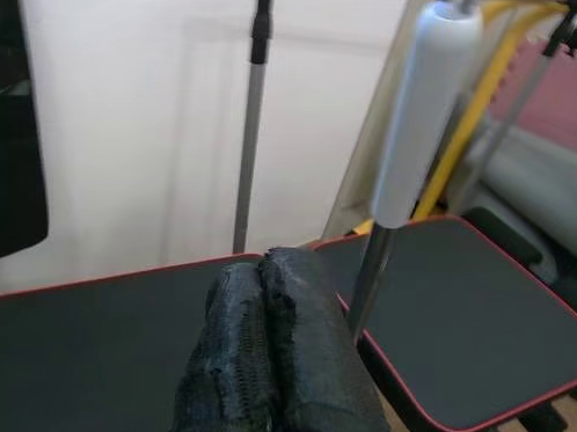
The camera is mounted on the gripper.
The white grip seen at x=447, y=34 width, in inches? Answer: 1.0 in
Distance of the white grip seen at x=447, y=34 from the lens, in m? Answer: 0.194 m
